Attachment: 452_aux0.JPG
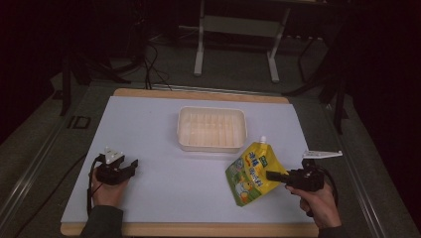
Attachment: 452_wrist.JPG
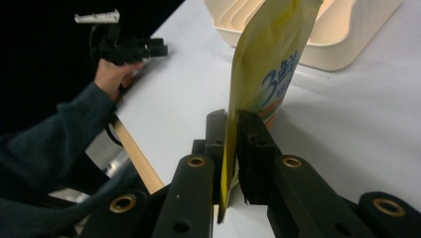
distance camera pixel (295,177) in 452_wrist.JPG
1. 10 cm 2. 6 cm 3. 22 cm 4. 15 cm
2

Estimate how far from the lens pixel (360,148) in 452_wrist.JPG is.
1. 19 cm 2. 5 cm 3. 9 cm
1

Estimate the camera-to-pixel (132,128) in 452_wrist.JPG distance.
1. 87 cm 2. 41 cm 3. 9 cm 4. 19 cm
2

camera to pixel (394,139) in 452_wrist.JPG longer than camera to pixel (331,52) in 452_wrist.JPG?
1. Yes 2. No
2

